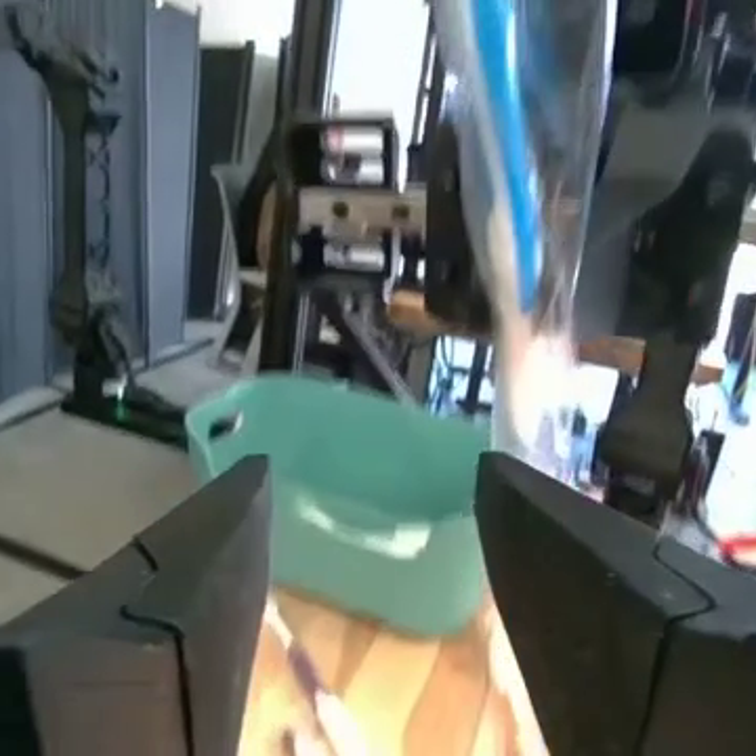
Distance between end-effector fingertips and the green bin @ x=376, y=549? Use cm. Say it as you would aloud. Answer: Forty centimetres
